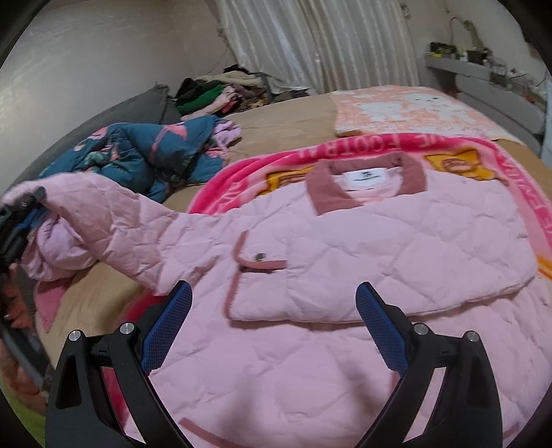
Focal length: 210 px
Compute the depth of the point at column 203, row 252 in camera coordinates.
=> 0.322 meters
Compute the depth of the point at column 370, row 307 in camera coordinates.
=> 0.094 meters
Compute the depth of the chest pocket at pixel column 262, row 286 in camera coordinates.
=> 0.239 meters
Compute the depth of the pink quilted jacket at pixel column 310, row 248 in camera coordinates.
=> 0.243 meters
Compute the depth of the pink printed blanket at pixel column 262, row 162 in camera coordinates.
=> 0.556 meters
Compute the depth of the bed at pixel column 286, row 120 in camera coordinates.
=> 0.943 meters
